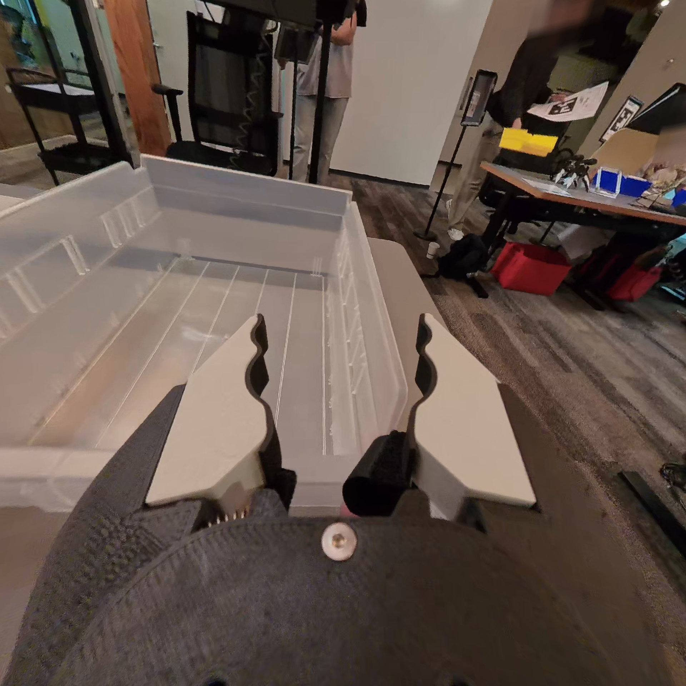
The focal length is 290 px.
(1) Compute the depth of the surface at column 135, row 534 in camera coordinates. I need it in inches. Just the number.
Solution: 2.1
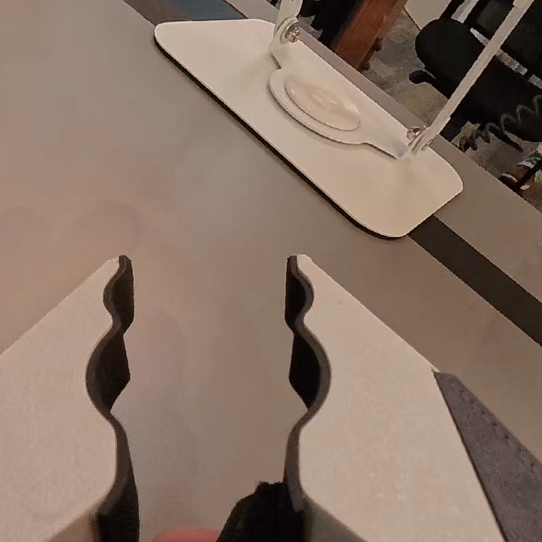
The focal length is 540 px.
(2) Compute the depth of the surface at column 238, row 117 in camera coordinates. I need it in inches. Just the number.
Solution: 14.1
